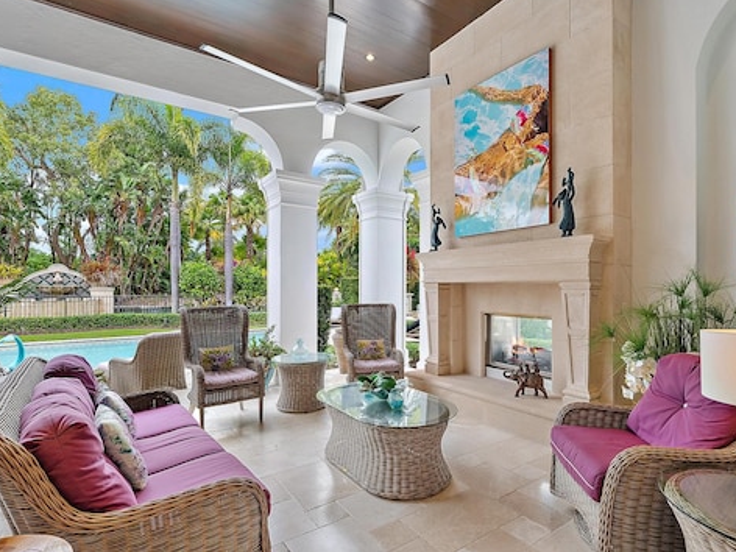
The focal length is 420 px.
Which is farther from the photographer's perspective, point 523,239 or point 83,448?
point 523,239

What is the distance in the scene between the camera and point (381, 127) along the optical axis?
20.8 ft

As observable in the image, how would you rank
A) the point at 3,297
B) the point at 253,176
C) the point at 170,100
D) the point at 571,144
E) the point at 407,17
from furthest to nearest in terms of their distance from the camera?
1. the point at 253,176
2. the point at 170,100
3. the point at 407,17
4. the point at 571,144
5. the point at 3,297

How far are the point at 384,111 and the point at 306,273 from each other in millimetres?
2659

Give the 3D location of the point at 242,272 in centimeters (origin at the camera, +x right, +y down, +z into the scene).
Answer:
(-385, -11, 1345)

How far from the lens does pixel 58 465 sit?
142 cm

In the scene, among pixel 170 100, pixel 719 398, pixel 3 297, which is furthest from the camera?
pixel 170 100

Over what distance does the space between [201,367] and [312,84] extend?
3919 mm

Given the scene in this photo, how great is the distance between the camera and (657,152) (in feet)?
10.0

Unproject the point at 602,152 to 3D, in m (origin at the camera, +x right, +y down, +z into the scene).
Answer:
(1.87, -0.98, 3.18)

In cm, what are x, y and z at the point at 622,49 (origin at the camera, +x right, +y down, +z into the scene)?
(204, -180, 320)

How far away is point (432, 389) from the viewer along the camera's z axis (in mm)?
4415

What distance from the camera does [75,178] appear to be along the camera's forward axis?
1274 cm

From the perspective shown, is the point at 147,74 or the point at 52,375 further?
the point at 147,74

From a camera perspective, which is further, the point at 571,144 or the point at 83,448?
the point at 571,144

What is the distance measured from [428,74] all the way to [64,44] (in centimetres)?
376

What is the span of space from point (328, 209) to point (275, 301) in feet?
17.6

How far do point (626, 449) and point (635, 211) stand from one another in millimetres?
2133

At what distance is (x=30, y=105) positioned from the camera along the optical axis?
12.2 meters

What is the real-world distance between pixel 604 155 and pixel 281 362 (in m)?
3.47

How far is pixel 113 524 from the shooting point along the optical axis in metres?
1.43

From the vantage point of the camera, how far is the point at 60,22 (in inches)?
168

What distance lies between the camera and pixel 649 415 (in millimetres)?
2138
